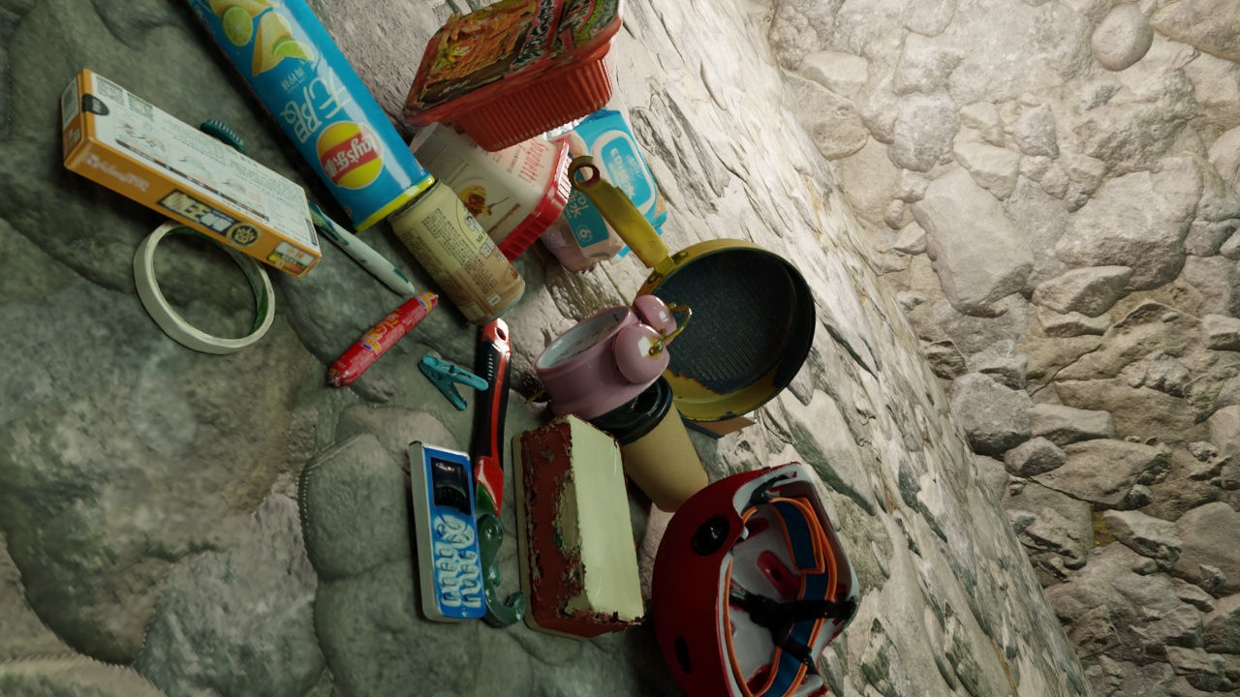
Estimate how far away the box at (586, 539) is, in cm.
71.7
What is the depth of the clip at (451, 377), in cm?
69.1
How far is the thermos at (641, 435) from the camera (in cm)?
86.2
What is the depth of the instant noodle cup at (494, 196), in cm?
78.2
